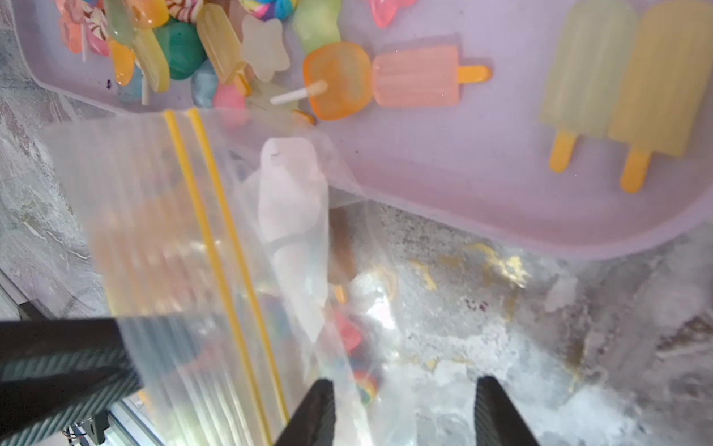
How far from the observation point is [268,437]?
0.095 metres

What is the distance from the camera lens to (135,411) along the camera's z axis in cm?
35.3

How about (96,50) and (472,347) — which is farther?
(96,50)

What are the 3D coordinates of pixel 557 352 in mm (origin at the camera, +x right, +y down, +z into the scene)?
(57, 33, 105)

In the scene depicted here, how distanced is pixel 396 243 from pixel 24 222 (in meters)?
0.462

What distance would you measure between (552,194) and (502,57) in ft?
0.113

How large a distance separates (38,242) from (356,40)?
1.447 ft

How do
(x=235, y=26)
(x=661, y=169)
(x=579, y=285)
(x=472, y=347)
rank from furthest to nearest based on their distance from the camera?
1. (x=235, y=26)
2. (x=472, y=347)
3. (x=579, y=285)
4. (x=661, y=169)

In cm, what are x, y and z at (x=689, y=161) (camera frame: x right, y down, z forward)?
(6.7, -1.1, 6.9)

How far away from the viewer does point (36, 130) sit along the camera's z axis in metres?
0.344

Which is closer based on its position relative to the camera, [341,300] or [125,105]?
[341,300]

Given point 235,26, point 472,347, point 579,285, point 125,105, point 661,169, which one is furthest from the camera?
point 125,105

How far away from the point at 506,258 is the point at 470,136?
34mm

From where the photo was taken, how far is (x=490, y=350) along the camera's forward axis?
0.389 feet

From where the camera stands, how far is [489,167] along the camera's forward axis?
0.327ft

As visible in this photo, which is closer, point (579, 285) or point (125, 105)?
point (579, 285)

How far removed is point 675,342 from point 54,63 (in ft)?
1.167

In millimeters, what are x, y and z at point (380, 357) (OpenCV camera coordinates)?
(10, 47, 150)

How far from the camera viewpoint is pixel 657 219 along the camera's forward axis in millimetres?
72

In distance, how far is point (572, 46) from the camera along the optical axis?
0.077 m

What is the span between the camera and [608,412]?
100mm

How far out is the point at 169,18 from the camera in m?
0.154

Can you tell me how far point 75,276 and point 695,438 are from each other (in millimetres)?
428
